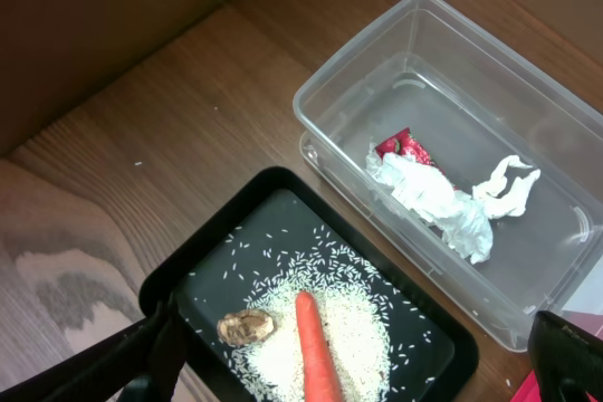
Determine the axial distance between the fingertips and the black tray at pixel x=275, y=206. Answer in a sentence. I'd say 278 millimetres.
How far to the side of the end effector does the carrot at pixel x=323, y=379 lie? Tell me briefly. Probably 29 millimetres to the left.
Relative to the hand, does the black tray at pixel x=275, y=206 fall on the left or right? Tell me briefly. Left, I think.
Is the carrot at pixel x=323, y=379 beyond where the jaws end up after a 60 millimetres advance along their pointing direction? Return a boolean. True
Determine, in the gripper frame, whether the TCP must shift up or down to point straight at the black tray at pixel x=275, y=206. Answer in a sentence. It's down in the gripper's frame.
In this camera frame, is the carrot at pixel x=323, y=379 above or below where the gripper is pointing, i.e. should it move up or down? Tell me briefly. Down.
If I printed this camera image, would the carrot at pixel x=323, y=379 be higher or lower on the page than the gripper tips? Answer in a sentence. In the camera image, the carrot at pixel x=323, y=379 appears lower than the gripper tips.
